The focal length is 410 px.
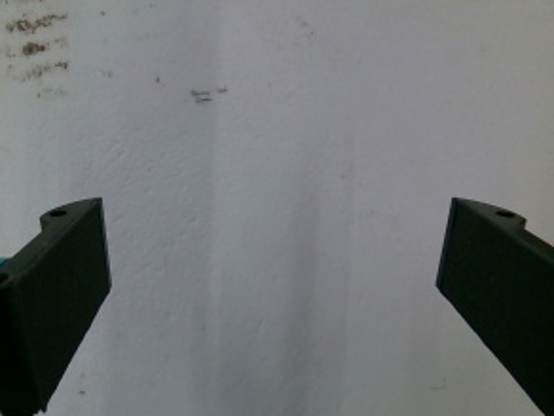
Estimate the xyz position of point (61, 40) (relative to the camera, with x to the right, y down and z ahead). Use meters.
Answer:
(-0.098, -0.076, 0.178)

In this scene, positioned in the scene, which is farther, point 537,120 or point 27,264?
point 537,120

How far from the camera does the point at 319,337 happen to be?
0.611ft

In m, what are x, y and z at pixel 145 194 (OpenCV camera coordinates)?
(-0.060, -0.006, 0.181)

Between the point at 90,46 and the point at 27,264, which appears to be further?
the point at 90,46

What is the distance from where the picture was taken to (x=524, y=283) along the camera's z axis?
0.08 m

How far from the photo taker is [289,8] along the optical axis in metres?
0.18

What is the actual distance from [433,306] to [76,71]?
0.19 m

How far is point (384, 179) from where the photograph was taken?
0.612 feet

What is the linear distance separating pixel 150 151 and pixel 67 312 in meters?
0.11

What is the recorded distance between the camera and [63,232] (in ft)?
0.26

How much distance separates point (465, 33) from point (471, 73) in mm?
17

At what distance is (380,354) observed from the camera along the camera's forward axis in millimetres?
187

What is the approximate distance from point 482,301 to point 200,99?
137 millimetres

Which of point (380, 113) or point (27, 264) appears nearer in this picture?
point (27, 264)

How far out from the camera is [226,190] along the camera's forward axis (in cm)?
18.3

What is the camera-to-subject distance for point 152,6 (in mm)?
180

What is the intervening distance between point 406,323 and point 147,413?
0.12 meters

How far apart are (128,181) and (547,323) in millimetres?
158

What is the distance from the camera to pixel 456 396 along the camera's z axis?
0.19 meters

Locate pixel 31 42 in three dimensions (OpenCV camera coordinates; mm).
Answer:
(-112, -76, 178)
